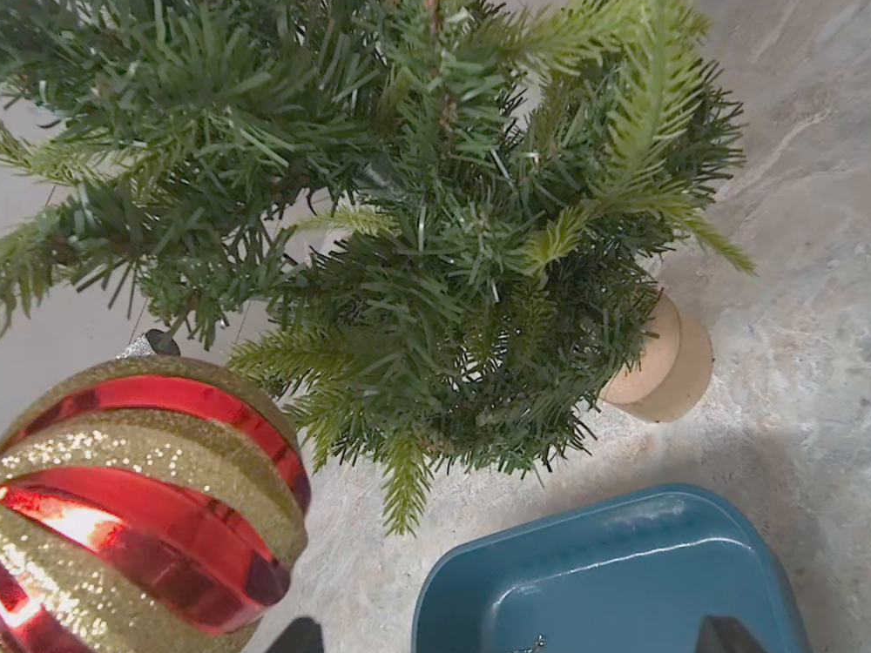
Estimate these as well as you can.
1. How far to go forward till I'm level with the red-and-gold ornament located at (129, 532)?
0.037 meters.
2. You're trying to reach the red-and-gold ornament located at (129, 532). Move left or right?
Left.
